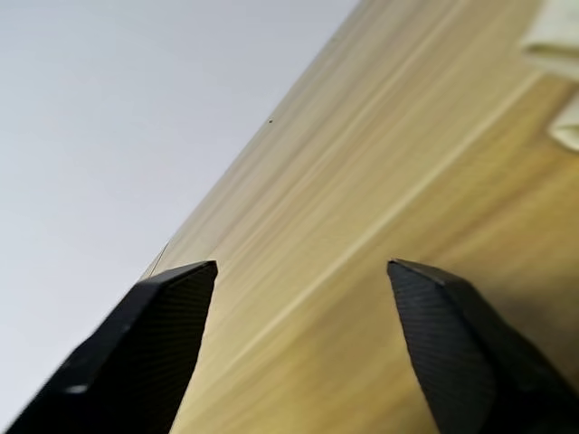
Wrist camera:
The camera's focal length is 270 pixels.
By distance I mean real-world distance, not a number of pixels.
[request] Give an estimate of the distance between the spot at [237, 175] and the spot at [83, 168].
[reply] 27.7 cm
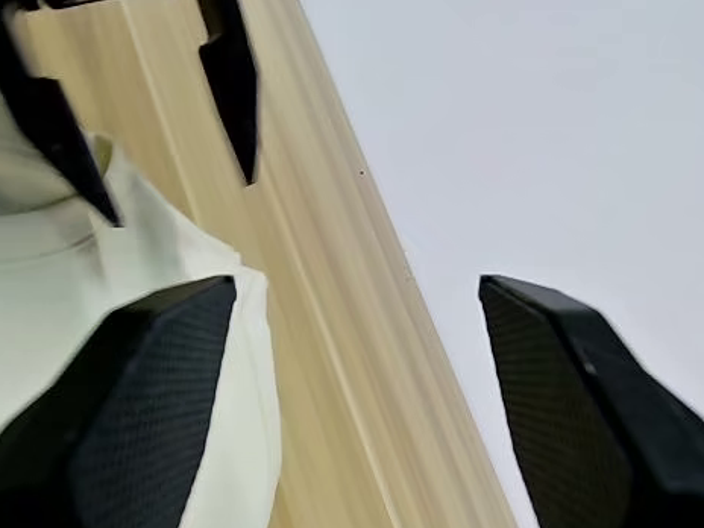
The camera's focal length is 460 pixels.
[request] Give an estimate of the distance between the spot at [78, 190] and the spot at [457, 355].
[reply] 53.2 cm
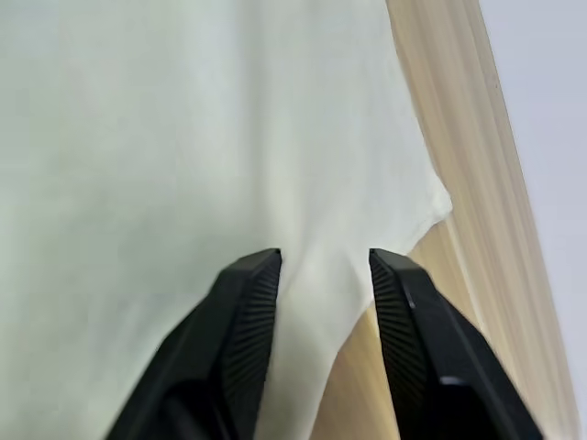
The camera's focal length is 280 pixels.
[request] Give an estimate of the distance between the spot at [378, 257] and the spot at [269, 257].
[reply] 3.3 cm
